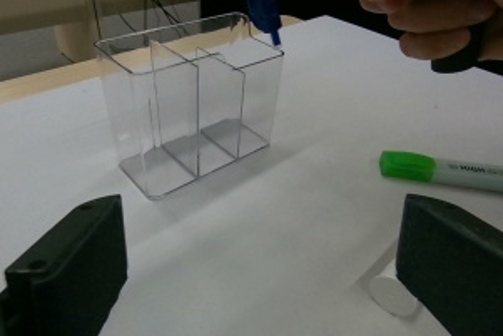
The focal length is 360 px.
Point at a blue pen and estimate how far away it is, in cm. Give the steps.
Pixel: (264, 14)
Opposite edges: (251, 19), (278, 14)
Size in the image = sqrt((278 - 251)^2 + (19 - 14)^2) = 27 px
Actual size ≈ 1.5 cm
Depth = focal length * actual size / size in the image = 360 * 1.5 / 27 = 20.0 cm
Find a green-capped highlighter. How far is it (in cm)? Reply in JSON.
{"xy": [401, 164], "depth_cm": 30.0}
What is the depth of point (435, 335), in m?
0.204
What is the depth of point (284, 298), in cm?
21.7
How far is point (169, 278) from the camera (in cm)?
22.3
